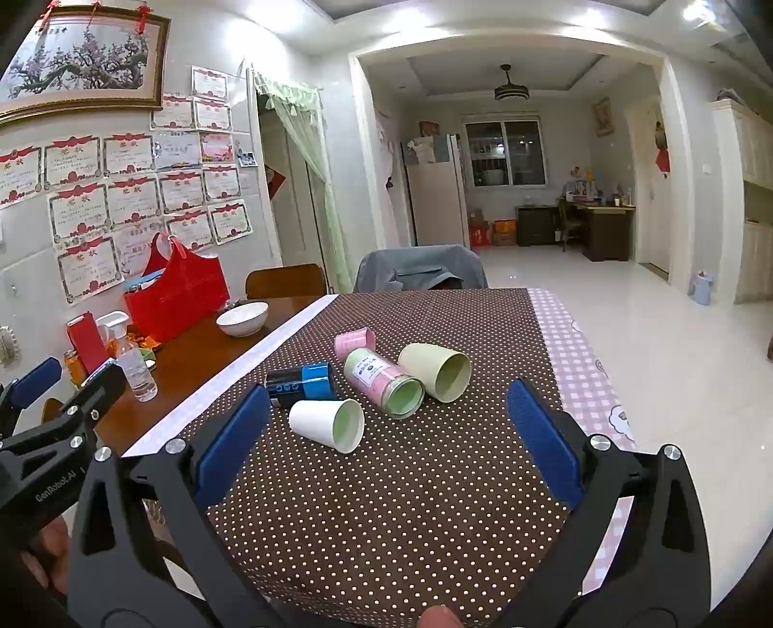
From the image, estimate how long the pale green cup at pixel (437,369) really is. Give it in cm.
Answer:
11.9 cm
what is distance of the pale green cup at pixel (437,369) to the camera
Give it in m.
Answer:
0.397 m
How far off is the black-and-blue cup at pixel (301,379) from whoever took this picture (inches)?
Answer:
17.2 in
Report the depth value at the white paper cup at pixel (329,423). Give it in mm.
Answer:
331 mm
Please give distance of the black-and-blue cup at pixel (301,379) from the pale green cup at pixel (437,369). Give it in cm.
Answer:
20.6 cm
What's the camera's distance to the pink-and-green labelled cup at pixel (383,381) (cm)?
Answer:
39.9 cm
